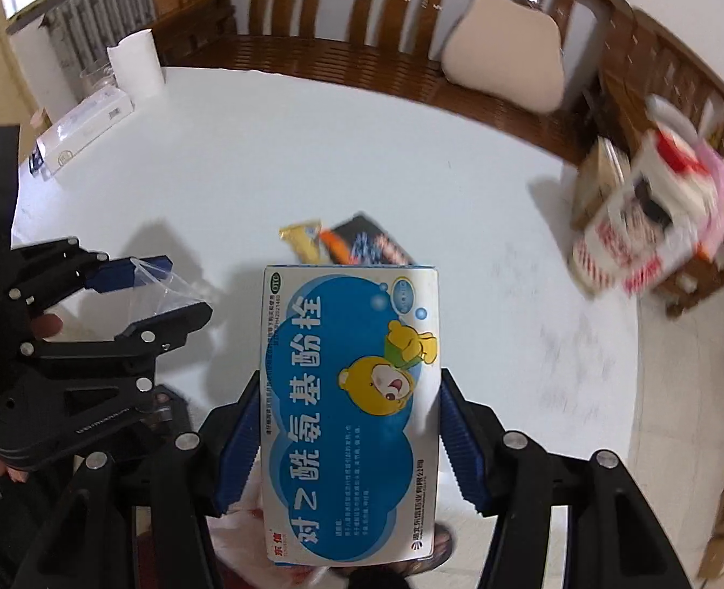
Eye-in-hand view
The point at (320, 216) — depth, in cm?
It's about 33.0 cm away.
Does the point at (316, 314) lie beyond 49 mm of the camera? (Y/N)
Y.
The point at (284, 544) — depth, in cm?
8.8 cm or so.
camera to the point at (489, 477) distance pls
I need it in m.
Roughly 0.068 m.
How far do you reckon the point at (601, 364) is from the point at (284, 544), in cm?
That's roughly 33.5 cm.
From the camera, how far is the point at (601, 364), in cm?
Somewhere near 27.6 cm.
